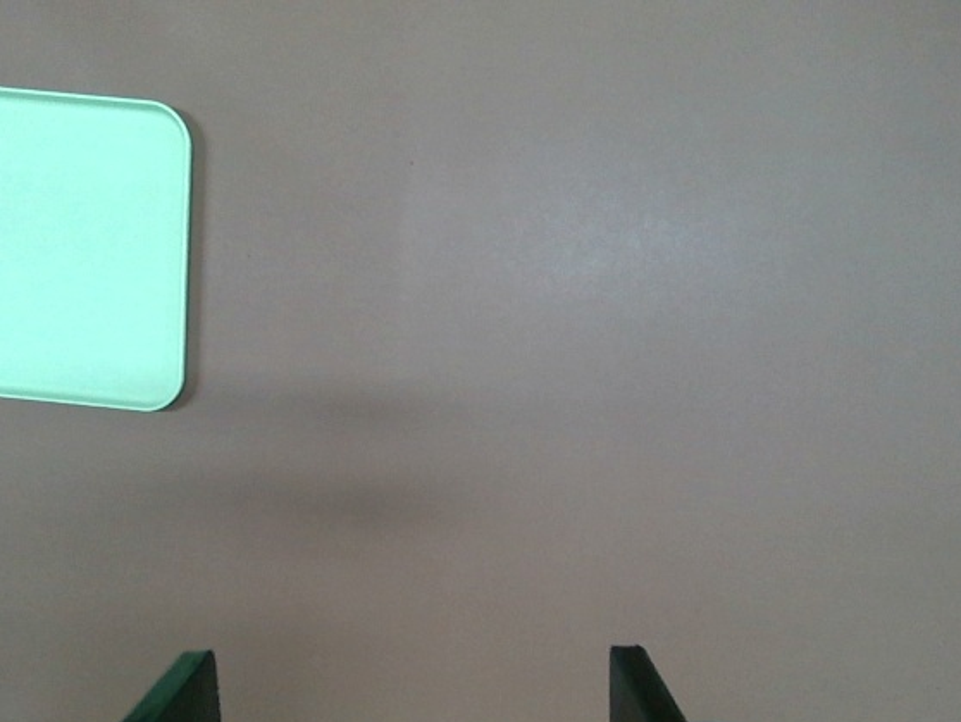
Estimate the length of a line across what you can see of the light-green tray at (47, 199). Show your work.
True size ≈ 26.8 cm
Edge pixels: (39, 399), (48, 91)
Apparent size = sqrt((48 - 39)^2 + (399 - 91)^2) = 308 px
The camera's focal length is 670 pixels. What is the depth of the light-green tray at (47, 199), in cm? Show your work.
Distance = focal length * true size / apparent size = 670 * 26.8 / 308 = 58.3 cm
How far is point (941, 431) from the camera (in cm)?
58.3
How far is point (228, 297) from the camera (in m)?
0.589
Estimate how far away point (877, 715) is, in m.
0.628
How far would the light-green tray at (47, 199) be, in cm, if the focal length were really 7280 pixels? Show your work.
Distance = focal length * true size / apparent size = 7280 * 26.8 / 308 = 633.5 cm
